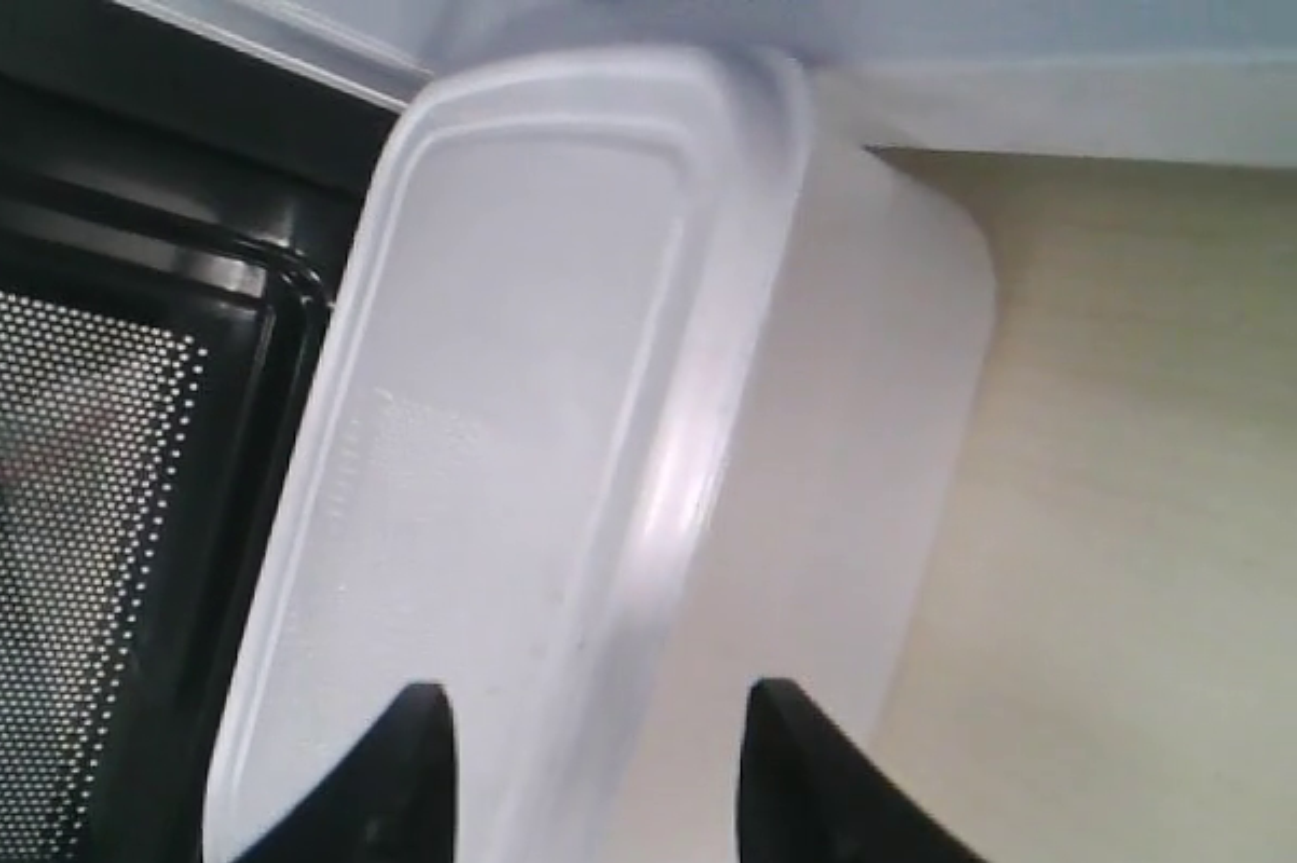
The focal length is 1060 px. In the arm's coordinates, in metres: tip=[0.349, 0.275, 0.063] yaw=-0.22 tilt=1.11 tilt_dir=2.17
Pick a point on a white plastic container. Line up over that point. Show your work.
White plastic container: at (564, 432)
Where the gripper would land: (1011, 776)
Offset right in the picture ≈ -0.030 m
Offset up in the picture ≈ 0.050 m
Picture right, in the arm's axes = (cos(yaw), sin(yaw)) = (cos(-0.22), sin(-0.22)) = (0.976, -0.218)
Picture up, in the arm's axes = (-sin(yaw), cos(yaw)) = (0.218, 0.976)
Move = offset right · picture right + offset up · picture up = -0.030 · (0.976, -0.218) + 0.050 · (0.218, 0.976) = (-0.018, 0.055) m
New position = tip + move = (0.349, 0.275) + (-0.018, 0.055) = (0.331, 0.330) m
Distance to move = √((-0.018)² + 0.055²) = 0.058 m
Already lined up (within 0.02 m)? 0.058 ≥ 0.02, so no
